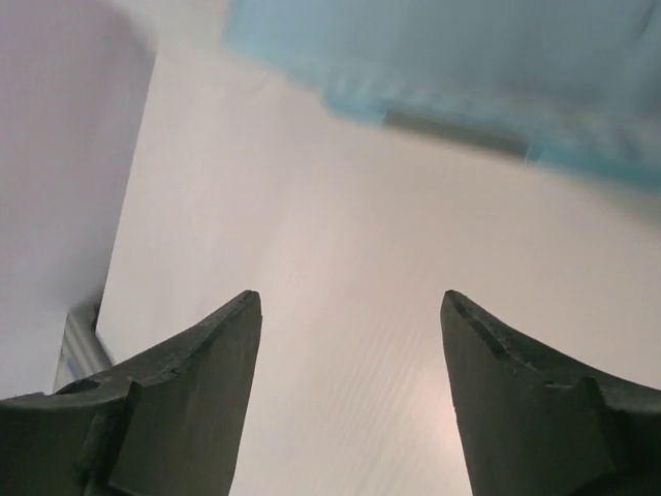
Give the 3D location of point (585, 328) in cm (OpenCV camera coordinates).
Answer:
(10.7, 3.4, 18.1)

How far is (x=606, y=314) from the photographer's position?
17.5cm

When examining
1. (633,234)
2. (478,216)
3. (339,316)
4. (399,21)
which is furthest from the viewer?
(339,316)

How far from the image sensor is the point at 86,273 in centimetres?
59.9

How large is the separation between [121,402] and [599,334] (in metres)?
0.181

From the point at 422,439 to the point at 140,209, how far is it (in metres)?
0.362

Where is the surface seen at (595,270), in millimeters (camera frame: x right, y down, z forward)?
(110, 9, 178)

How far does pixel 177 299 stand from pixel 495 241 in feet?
1.009

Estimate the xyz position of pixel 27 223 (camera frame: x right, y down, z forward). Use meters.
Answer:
(-0.343, -0.027, 0.521)

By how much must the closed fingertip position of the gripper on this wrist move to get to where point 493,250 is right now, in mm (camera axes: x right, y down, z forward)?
(70, -16, 59)

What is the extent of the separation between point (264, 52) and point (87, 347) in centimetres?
51.5

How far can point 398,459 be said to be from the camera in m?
0.249

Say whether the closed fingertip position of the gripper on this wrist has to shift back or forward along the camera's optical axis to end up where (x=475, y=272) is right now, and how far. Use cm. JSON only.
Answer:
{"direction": "forward", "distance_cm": 6.5}

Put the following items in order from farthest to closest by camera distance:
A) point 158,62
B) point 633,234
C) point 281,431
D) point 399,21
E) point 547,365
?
point 158,62, point 281,431, point 633,234, point 399,21, point 547,365

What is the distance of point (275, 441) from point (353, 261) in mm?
153

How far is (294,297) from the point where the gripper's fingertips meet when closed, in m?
0.161

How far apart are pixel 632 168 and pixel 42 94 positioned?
51.8cm

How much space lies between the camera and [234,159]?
13.82 inches

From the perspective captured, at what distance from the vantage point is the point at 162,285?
0.436 metres

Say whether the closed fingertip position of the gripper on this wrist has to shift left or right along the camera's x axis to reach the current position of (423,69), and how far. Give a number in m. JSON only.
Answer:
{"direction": "right", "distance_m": 0.023}

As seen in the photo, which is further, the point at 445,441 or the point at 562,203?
the point at 445,441

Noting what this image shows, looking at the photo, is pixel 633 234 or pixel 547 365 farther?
pixel 633 234

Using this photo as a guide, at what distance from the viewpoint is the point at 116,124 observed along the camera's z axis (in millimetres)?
517

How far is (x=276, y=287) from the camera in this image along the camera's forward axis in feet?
1.051

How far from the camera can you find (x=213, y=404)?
0.099m

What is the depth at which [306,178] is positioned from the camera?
29.6 centimetres
